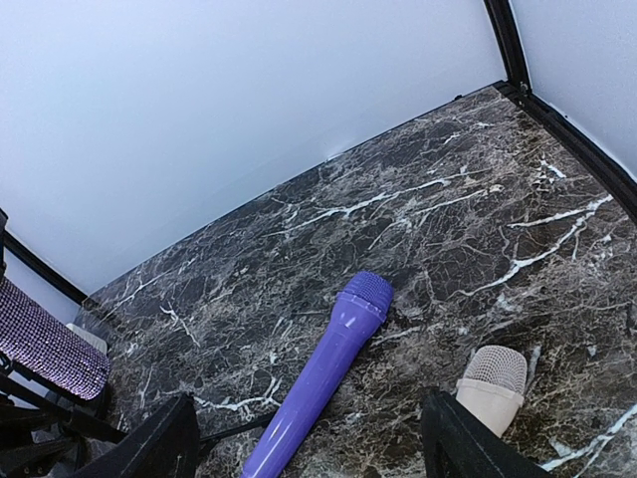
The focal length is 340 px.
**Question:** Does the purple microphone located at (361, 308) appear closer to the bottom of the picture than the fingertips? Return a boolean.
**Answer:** False

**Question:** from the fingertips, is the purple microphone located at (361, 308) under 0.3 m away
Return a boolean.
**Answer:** True

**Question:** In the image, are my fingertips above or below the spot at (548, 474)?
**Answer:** Above

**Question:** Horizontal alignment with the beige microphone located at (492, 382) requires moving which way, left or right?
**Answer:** right

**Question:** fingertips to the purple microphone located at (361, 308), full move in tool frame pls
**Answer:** 0.043 m to the right, 0.086 m down and 0.167 m forward

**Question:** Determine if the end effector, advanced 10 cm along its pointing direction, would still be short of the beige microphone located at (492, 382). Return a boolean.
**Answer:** False

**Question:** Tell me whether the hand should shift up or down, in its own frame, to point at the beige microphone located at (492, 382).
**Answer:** Down

